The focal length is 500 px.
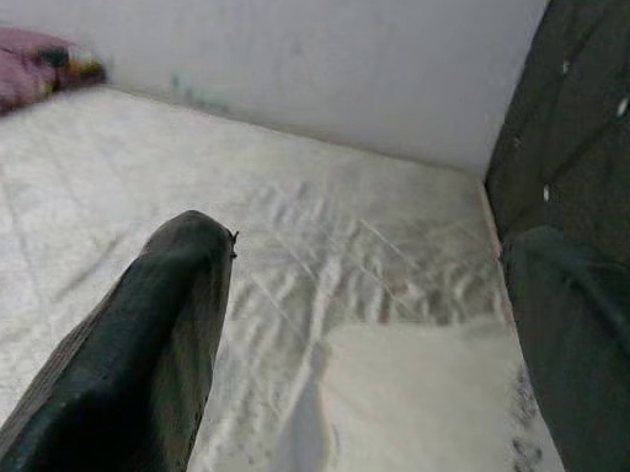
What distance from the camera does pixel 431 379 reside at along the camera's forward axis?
0.435 metres

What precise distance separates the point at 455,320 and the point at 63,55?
1103mm

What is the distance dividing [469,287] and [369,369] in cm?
44.6

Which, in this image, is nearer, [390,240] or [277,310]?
[277,310]

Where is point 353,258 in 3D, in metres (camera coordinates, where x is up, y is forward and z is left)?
(-0.038, 0.852, -0.066)

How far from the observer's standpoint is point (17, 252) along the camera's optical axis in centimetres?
73.0

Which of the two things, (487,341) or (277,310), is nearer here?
(487,341)

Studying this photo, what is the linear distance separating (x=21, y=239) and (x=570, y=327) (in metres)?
0.831

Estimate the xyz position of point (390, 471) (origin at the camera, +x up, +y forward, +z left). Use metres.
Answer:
(-0.160, 0.346, -0.052)

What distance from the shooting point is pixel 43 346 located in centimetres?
60.0

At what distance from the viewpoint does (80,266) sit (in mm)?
726

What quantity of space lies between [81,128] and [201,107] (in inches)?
12.40

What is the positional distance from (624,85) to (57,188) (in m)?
0.889

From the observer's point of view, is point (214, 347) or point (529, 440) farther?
point (529, 440)

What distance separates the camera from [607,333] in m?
0.067

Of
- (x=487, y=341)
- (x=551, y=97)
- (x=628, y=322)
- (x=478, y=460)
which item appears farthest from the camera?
(x=551, y=97)

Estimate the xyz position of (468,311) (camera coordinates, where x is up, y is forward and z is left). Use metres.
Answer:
(-0.117, 0.777, -0.238)

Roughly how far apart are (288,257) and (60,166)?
48.2 cm

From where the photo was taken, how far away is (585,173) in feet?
2.208

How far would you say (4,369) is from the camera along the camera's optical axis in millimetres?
565

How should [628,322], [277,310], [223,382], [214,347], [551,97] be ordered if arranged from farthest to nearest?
1. [551,97]
2. [277,310]
3. [223,382]
4. [214,347]
5. [628,322]

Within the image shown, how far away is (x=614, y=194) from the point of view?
58.3 centimetres

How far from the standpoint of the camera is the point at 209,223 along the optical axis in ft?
0.306
